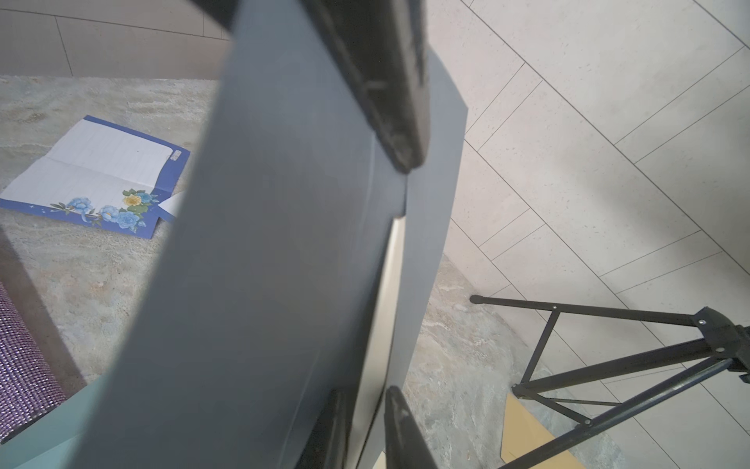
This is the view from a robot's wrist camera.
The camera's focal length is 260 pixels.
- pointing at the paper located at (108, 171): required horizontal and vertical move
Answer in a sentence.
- Lining the jaws up with the paper located at (108, 171) requires a translation of 33.1cm left and 2.0cm up.
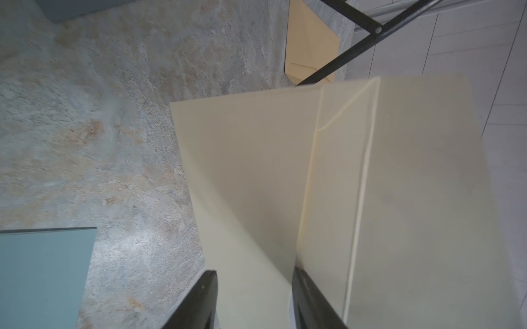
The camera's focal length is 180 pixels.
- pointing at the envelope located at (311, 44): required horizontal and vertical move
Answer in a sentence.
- Lining the jaws up with the envelope located at (311, 44) requires a translation of 10.9cm right and 13.7cm up.
